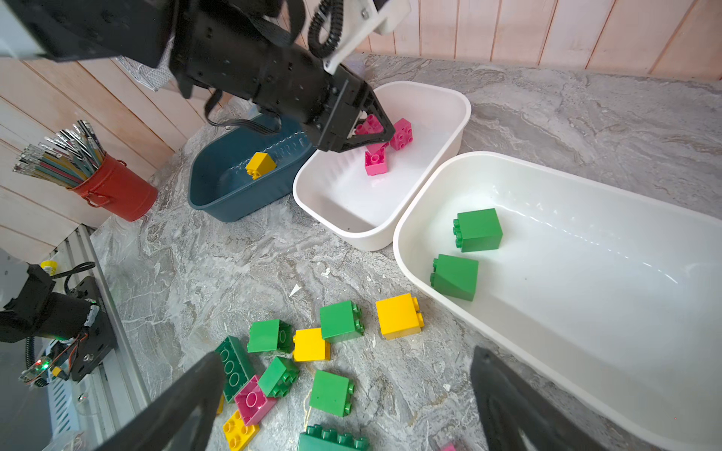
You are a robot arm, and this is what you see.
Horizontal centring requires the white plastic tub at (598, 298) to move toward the left.
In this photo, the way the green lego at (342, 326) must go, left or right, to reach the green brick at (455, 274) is right.
